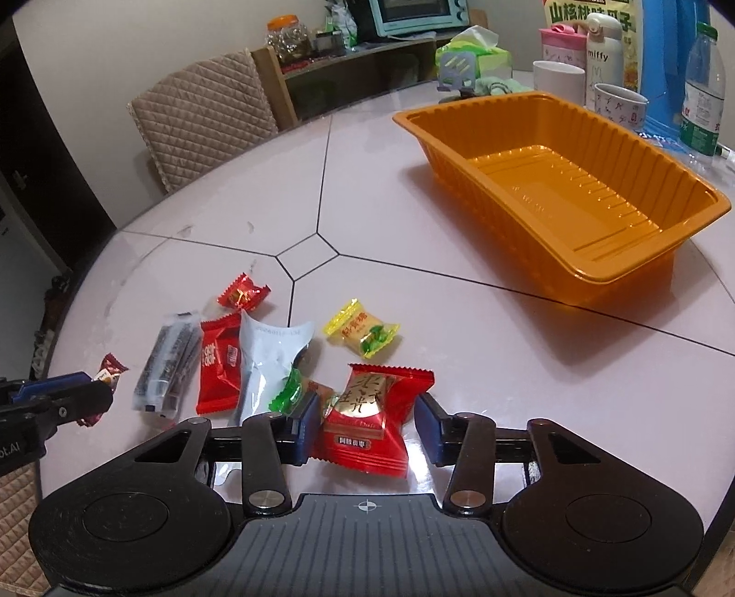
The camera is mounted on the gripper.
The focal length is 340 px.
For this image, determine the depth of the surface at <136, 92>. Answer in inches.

Estimated at 33.0 inches.

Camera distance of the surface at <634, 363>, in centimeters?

The camera is 17.1 centimeters from the surface at <634, 363>.

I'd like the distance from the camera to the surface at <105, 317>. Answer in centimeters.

Looks like 32.2 centimeters.

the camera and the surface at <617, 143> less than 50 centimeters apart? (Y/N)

Y

